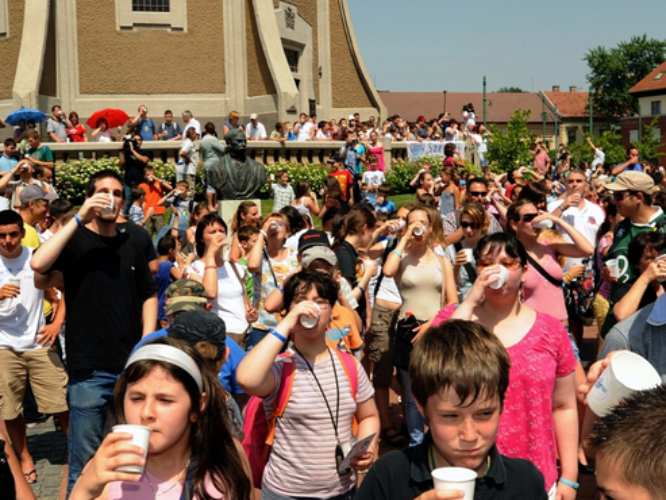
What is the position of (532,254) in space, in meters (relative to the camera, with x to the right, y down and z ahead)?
(1.61, 0.04, 6.59)

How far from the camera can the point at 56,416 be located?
823 cm

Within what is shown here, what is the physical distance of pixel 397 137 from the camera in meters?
30.5

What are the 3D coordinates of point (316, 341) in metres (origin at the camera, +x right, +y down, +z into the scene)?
(-0.09, 0.48, 4.29)

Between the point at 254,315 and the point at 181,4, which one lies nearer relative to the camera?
the point at 254,315

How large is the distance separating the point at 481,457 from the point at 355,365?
1528 mm

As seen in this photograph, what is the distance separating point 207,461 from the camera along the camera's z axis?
318 centimetres

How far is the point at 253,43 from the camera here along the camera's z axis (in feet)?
99.5

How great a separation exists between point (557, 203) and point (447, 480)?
25.7 ft

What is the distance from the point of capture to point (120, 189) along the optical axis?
18.2 feet

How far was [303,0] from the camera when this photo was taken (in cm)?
3535

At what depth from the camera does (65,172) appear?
19274 mm

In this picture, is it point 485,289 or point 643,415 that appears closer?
point 643,415

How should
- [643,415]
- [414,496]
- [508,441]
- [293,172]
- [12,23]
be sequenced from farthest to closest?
[12,23], [293,172], [508,441], [414,496], [643,415]

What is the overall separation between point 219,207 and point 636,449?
1108 cm

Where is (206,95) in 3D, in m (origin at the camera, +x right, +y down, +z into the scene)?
(-4.69, -5.72, 29.84)

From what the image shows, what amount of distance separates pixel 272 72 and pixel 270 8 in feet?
8.76

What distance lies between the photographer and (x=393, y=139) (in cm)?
2978

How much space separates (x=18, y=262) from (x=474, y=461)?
5110 mm

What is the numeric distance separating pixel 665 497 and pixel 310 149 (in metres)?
21.1

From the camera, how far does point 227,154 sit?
12738 mm

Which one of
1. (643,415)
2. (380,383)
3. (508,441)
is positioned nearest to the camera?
(643,415)
